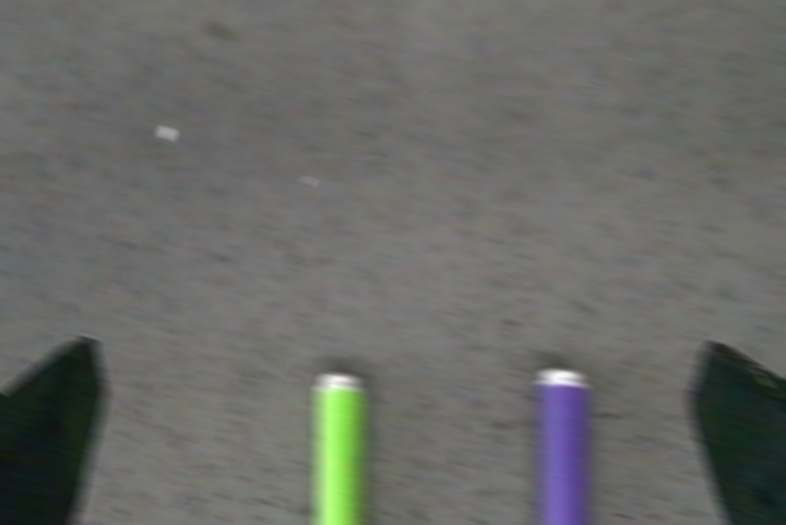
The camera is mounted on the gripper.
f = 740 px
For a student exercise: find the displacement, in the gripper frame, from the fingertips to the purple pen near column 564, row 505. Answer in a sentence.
Measured from the fingertips in the gripper frame, the purple pen near column 564, row 505 lies 72 millimetres to the right, 137 millimetres down and 87 millimetres forward.
